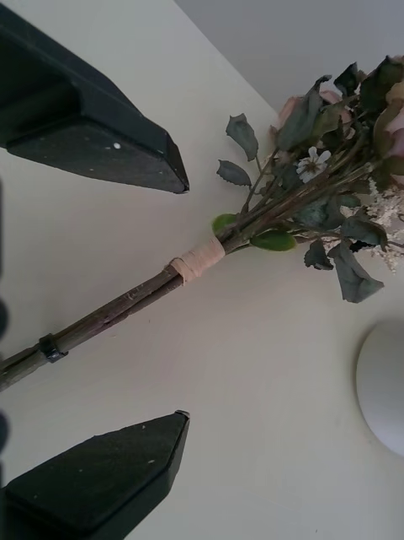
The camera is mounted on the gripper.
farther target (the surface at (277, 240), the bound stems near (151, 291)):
The surface at (277, 240).
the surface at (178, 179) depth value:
90mm.
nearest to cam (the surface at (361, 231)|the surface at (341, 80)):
The surface at (361, 231).
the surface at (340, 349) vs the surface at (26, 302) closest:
The surface at (26, 302).
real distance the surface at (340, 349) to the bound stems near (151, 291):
133mm.
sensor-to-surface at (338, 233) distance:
174mm.
